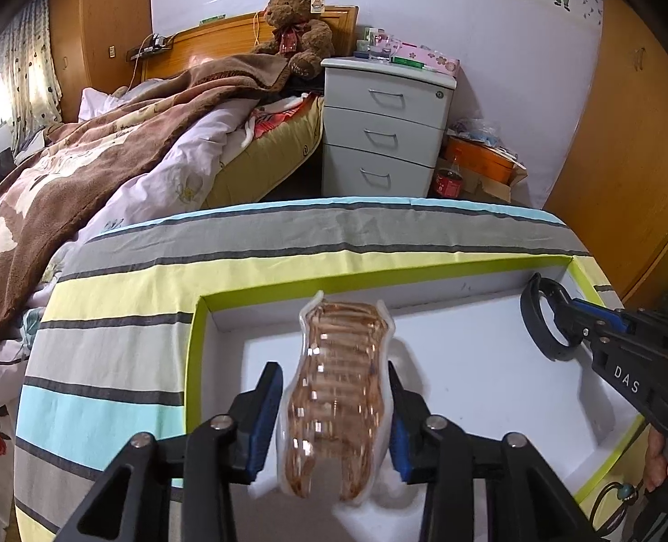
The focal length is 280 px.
Operator: Where in the image do you see a grey drawer cabinet, and how far from the camera (in mm)?
Robot: (x=381, y=135), 804 mm
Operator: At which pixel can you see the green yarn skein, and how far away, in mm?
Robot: I don't see a green yarn skein.
Operator: Which one is closer to the lens, the spot at pixel (x=519, y=223) or the striped cloth at (x=118, y=339), in this image?
Robot: the striped cloth at (x=118, y=339)
Operator: How far does the spot at pixel (x=159, y=398) lie from the point of view of this shot?
Robot: 116 mm
